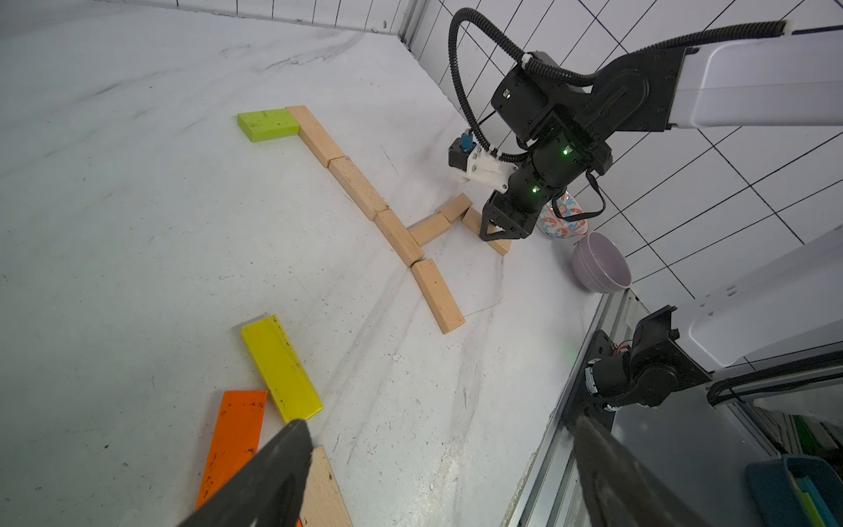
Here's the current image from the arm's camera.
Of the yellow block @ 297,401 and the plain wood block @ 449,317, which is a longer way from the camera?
the plain wood block
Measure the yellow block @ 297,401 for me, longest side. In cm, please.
about 8.6 centimetres
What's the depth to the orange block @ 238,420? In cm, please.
about 21.7 centimetres
